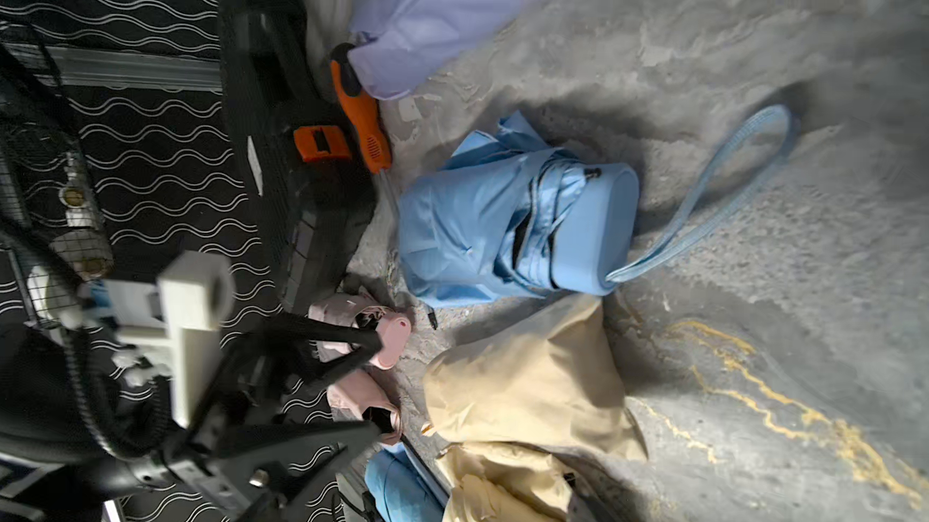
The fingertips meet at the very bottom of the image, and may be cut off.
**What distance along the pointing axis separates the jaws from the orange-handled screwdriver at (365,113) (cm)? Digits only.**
30.4

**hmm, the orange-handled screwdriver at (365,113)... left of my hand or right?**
left

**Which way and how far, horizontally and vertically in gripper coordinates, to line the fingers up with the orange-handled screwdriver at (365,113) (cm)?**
5.9 left and 9.2 up

